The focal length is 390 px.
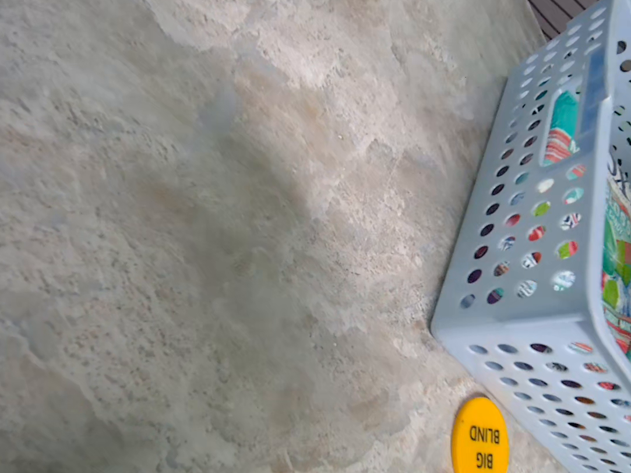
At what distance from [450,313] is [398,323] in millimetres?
27

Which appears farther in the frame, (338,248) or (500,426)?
(500,426)

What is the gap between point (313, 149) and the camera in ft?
0.59

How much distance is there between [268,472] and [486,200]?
17.4 centimetres

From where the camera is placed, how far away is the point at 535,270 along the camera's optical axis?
0.15 m

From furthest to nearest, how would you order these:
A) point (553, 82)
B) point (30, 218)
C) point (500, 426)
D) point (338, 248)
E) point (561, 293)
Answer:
point (553, 82) → point (500, 426) → point (338, 248) → point (561, 293) → point (30, 218)

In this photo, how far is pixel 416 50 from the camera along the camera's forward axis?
0.24 meters

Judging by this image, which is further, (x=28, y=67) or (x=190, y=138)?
(x=190, y=138)

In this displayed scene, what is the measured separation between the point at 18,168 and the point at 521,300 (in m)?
0.17

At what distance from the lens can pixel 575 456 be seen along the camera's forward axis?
8.49 inches

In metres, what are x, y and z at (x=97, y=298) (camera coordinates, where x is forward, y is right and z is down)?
(0.119, -0.062, 0.017)

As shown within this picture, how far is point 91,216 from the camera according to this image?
124mm

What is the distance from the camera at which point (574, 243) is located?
0.474ft

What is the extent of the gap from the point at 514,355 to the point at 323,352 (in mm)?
88

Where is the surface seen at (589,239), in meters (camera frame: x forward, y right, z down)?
(0.136, 0.102, 0.001)

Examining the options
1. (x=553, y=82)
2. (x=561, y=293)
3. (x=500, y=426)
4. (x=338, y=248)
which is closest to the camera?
(x=561, y=293)

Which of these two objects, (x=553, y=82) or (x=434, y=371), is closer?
(x=434, y=371)

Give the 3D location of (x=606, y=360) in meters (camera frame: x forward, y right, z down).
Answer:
(0.135, 0.112, 0.045)

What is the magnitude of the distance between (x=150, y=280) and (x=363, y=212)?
0.10 m

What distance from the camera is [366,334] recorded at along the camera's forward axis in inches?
6.73

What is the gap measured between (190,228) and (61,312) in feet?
0.14

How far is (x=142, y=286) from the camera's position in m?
0.13

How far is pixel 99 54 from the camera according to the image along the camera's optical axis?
139 millimetres
